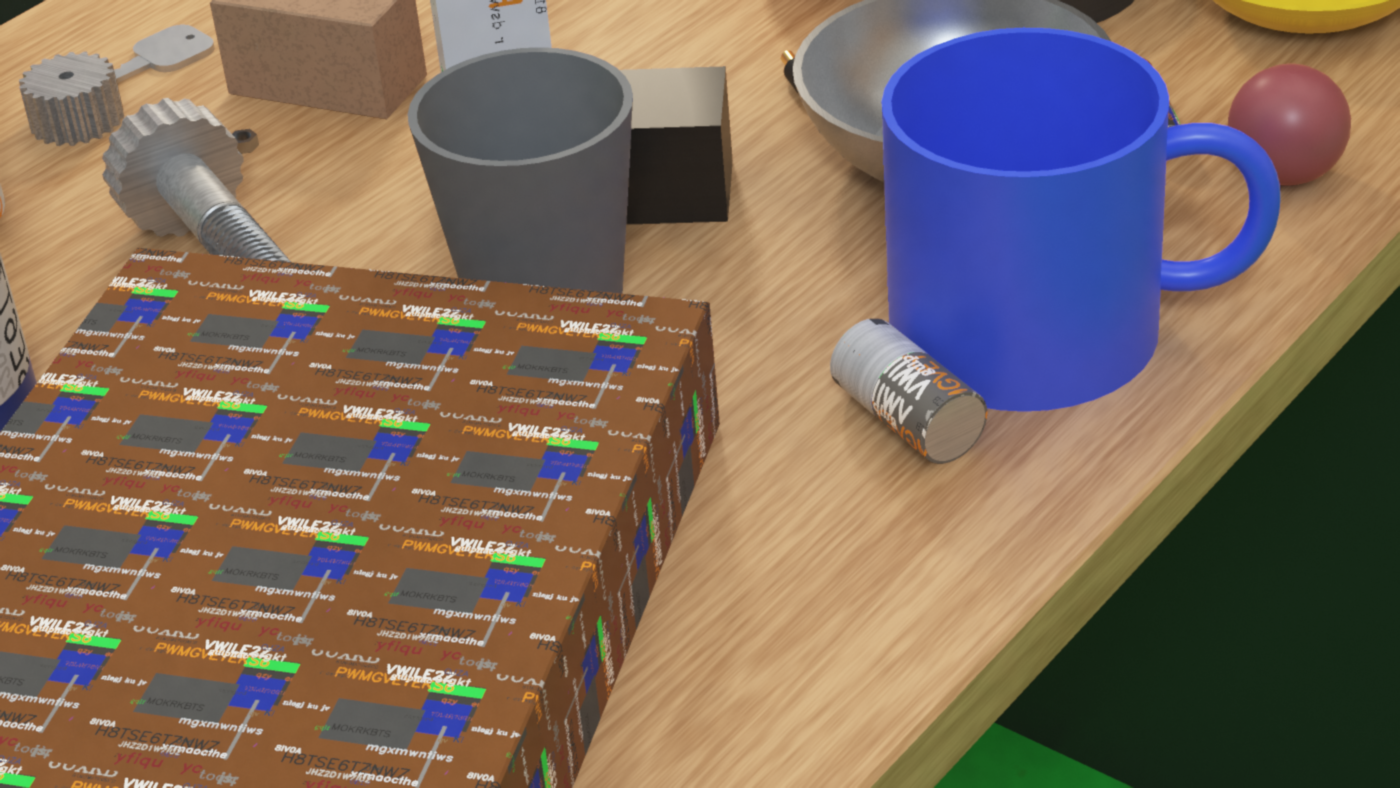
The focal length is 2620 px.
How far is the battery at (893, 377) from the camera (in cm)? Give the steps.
Real size ≈ 5.6 cm
Opposite edges: (843, 335), (973, 444)
Size in the image = √((973 - 843)² + (444 - 335)²) = 170 px
Distance from the camera = focal length × real size / size in the image = 2620 × 5.6 / 170 = 86.3 cm
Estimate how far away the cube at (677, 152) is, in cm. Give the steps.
Real size ≈ 5.6 cm
Opposite edges: (674, 68), (680, 222)
Size in the image = √((680 - 674)² + (222 - 68)²) = 154 px
Distance from the camera = focal length × real size / size in the image = 2620 × 5.6 / 154 = 95.3 cm
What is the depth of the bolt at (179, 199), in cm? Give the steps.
Real size ≈ 4.2 cm
Opposite edges: (133, 220), (240, 172)
Size in the image = √((240 - 133)² + (220 - 172)²) = 117 px
Distance from the camera = focal length × real size / size in the image = 2620 × 4.2 / 117 = 94.1 cm
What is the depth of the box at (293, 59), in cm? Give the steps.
Real size ≈ 8.0 cm
Opposite edges: (221, 59), (424, 59)
Size in the image = 424 - 221 = 203 px
Distance from the camera = focal length × real size / size in the image = 2620 × 8.0 / 203 = 103.3 cm
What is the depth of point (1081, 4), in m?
1.026
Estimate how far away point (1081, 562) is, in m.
0.785
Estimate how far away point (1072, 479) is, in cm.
81.4
